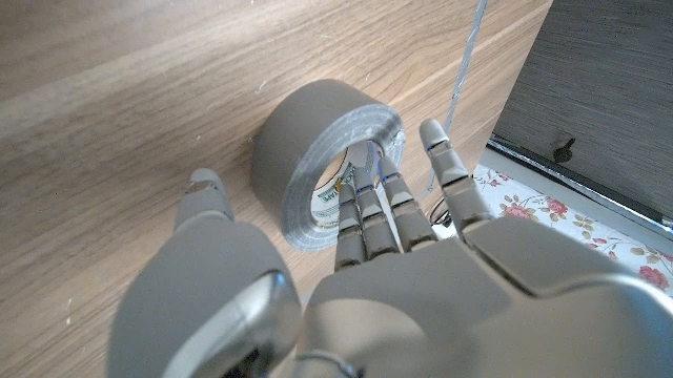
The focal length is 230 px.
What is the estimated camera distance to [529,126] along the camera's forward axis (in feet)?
5.000

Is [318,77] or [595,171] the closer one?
[318,77]

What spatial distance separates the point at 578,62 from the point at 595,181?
70.4 cm

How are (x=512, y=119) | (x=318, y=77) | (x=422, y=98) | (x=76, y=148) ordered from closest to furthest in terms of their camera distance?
1. (x=76, y=148)
2. (x=318, y=77)
3. (x=422, y=98)
4. (x=512, y=119)

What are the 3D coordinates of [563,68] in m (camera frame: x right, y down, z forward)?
(1.227, -0.614, 1.240)

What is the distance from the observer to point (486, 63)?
13.18 inches

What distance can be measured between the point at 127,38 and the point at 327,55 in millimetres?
113

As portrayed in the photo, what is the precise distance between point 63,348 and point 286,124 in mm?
210

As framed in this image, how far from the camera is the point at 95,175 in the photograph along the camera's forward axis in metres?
0.122

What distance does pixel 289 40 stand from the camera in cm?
14.6

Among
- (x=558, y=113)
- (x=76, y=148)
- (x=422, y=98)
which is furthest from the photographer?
(x=558, y=113)

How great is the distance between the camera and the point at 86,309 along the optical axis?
158mm

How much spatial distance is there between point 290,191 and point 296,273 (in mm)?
193

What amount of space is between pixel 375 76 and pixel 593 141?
1834 mm

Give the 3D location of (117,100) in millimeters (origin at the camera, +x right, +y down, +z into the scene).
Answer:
(-101, -41, 111)

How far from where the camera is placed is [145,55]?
0.356 feet

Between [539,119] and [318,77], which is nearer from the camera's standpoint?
[318,77]

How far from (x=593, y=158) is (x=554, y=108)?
0.351 metres

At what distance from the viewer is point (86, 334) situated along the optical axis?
168 mm

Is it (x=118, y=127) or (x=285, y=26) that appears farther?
(x=285, y=26)

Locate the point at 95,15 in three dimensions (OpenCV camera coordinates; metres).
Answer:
(-0.094, -0.066, 0.093)

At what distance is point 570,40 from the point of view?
115.9 cm

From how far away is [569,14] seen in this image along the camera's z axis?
3.639ft
